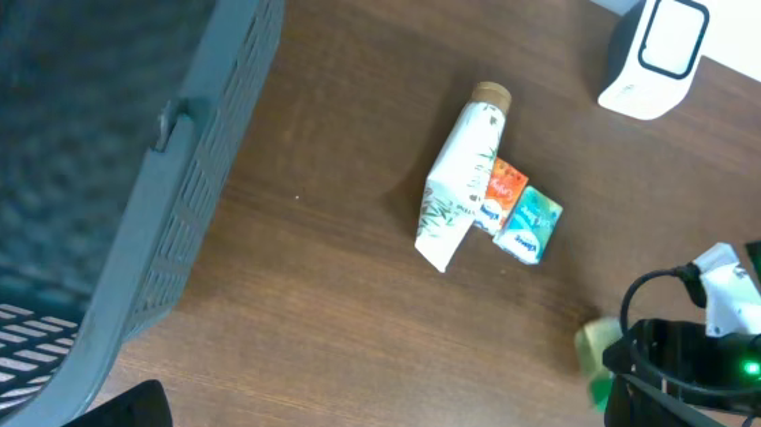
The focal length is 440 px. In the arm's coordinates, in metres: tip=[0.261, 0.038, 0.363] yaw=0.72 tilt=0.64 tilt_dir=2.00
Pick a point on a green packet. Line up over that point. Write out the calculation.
Green packet: pixel (521, 239)
Going straight down, the gripper lands at: (315, 333)
Error right in the image ~ 0.219 m
Error up in the image ~ 0.103 m
Image right, in the arm's axes = (cos(yaw), sin(yaw)) = (cos(0.72), sin(0.72)) = (0.752, 0.659)
Image up, in the arm's axes = (-sin(yaw), cos(yaw)) = (-0.659, 0.752)
Move = error right * image right + error up * image up = 0.219 * (0.752, 0.659) + 0.103 * (-0.659, 0.752) = (0.097, 0.222) m
Target = tip + move = (0.261, 0.038) + (0.097, 0.222) = (0.358, 0.260) m
Distance to move = sqrt(0.097**2 + 0.222**2) = 0.242 m
Lined up before the move (within 0.02 m)? 0.242 >= 0.02, so no
